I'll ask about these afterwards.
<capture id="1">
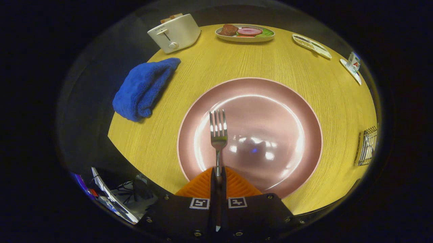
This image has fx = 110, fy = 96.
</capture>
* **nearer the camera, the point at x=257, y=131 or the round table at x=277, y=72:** point at x=257, y=131
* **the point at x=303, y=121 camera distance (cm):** 12.5
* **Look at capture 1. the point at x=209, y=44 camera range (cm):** 24.7
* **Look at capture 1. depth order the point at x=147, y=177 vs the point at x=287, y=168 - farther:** point at x=147, y=177
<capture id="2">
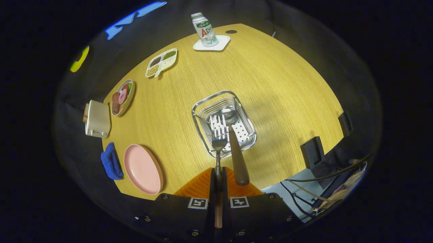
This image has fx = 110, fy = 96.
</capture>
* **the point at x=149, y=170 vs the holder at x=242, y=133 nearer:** holder at x=242, y=133
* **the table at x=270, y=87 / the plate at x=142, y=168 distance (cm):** 49.2
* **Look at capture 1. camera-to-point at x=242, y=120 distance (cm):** 15.4
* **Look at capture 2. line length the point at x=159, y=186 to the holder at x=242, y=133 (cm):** 31.1
